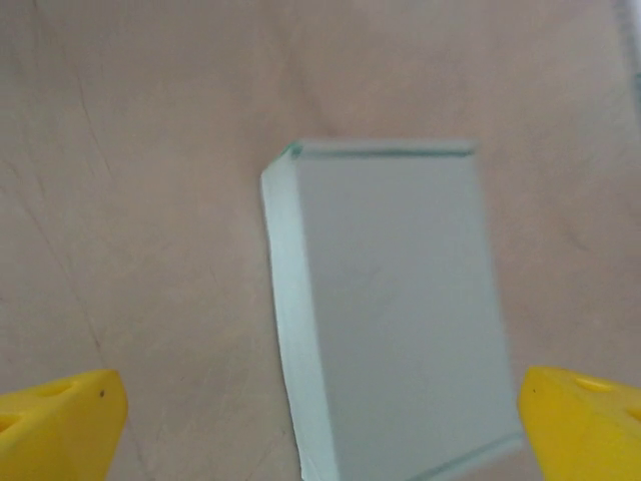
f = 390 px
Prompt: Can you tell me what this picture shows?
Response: A pale, box-shaped object lies on a brownish surface with faint crack-like lines, between two yellow gripper fingers at the lower edges of the view.

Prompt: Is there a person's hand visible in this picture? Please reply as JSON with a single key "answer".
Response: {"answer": "no"}

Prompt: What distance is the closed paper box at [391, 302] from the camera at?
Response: I'd say 17.1 centimeters.

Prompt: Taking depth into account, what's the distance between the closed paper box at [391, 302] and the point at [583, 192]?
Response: It comes to 23.3 centimeters.

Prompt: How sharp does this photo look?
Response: It is rather soft and blurry, especially toward the right side.

